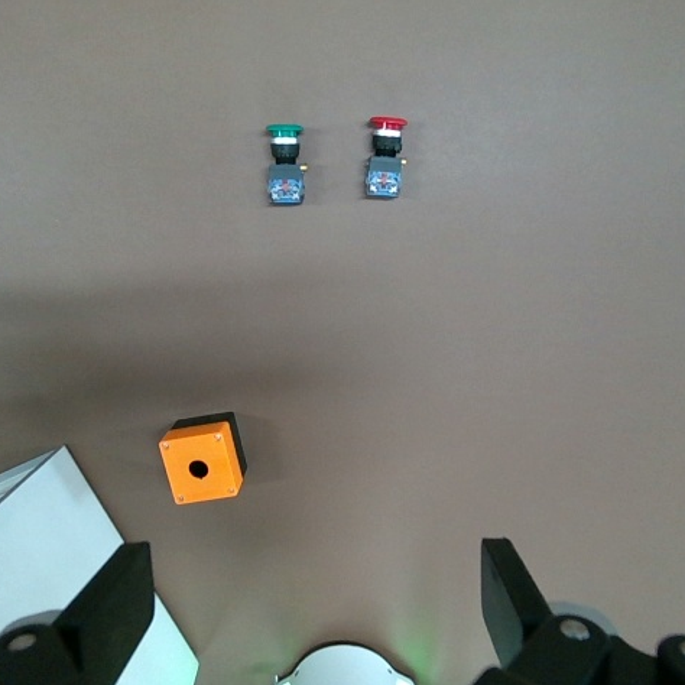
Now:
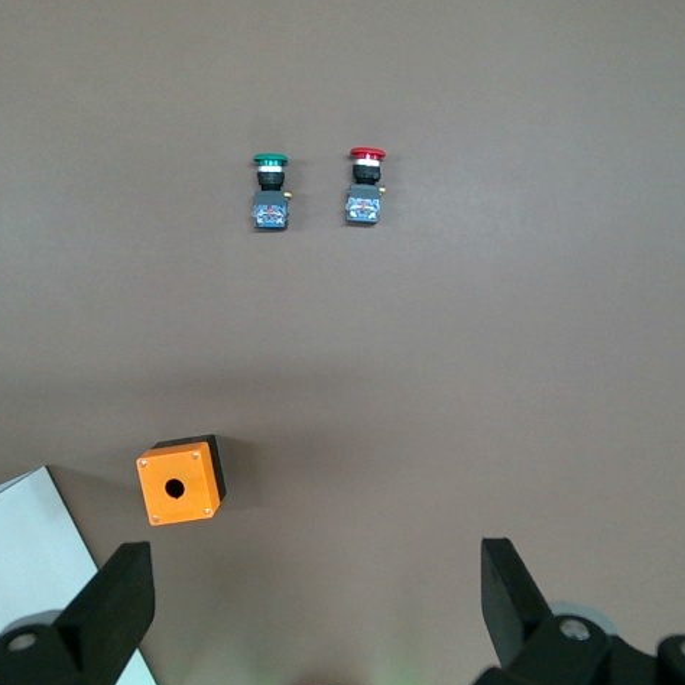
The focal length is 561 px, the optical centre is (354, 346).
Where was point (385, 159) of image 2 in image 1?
[406, 128]
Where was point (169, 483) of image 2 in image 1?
[193, 464]
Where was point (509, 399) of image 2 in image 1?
[529, 374]
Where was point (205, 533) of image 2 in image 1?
[230, 508]
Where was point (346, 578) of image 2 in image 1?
[366, 545]
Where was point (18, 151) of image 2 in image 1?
[13, 121]
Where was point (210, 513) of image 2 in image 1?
[234, 492]
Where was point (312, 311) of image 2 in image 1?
[331, 288]
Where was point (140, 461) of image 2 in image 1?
[163, 444]
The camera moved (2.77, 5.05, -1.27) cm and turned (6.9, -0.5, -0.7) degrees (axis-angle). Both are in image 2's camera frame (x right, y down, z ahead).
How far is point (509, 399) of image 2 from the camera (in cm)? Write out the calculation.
In image 1: (529, 374)
Lens distortion: small
With the camera's turn undone = (529, 374) rotated by (-6.9, 0.5, 0.7) degrees = (536, 445)
Disparity in y = 445 - 399 = 46 px
Pixels from centre = 445 - 346 = 99 px
Depth = (focal length × move down - pixels from centre × move ahead) / disparity = (561 × 5.05 - 99 × (-1.27)) / 46 = (2833.05 - (-125.73)) / 46 = 2958.78 / 46 = 64.3 cm
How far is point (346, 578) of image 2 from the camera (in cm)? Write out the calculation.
In image 1: (366, 545)
Lens distortion: small
With the camera's turn undone = (366, 545) rotated by (-6.9, 0.5, 0.7) degrees = (369, 625)
Disparity in y = 625 - 578 = 47 px
Pixels from centre = 625 - 346 = 279 px
Depth = (focal length × move down - pixels from centre × move ahead) / disparity = (561 × 5.05 - 279 × (-1.27)) / 47 = (2833.05 - (-354.33)) / 47 = 3187.38 / 47 = 67.8 cm
